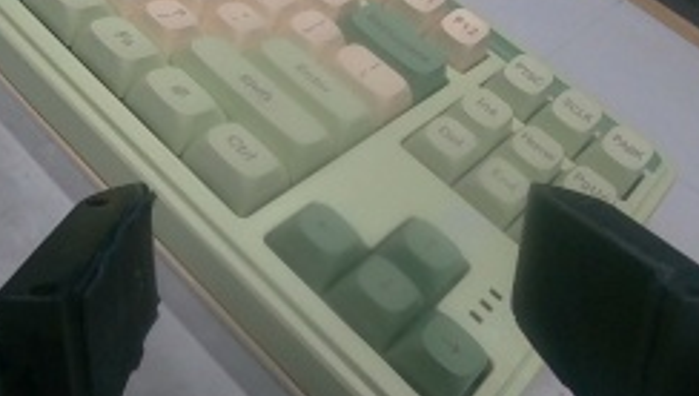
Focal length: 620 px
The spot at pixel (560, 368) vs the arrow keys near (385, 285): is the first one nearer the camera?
Yes
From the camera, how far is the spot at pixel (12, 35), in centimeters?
Relative to the camera, the spot at pixel (12, 35) sits at a depth of 16.1 cm.
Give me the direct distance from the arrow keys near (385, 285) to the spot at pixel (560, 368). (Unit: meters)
The arrow keys near (385, 285) and the spot at pixel (560, 368) are 0.053 m apart.
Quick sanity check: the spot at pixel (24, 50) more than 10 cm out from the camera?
Yes
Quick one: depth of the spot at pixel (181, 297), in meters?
From the viewpoint of this photo, the spot at pixel (181, 297) is 0.152 m away.
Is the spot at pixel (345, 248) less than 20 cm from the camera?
Yes
